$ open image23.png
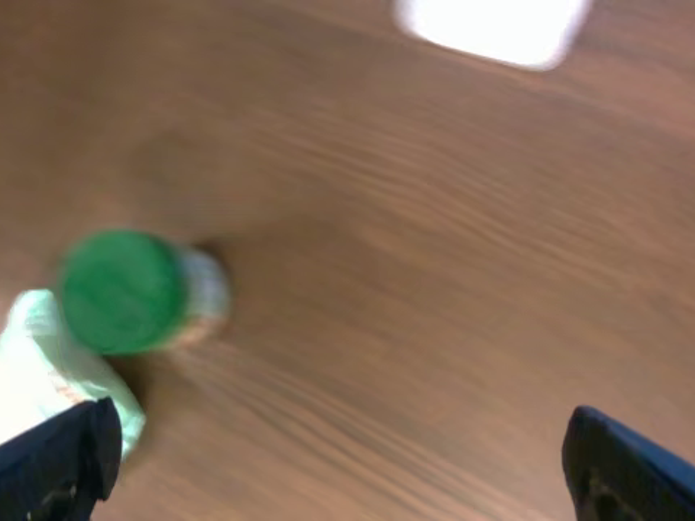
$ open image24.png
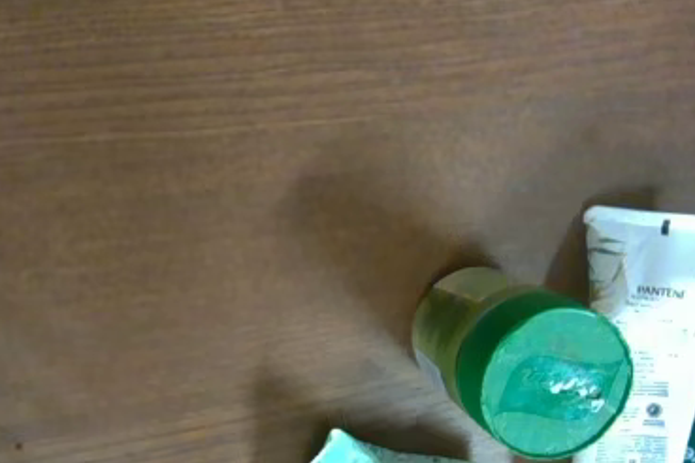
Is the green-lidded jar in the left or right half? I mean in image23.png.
left
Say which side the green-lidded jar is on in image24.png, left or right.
right
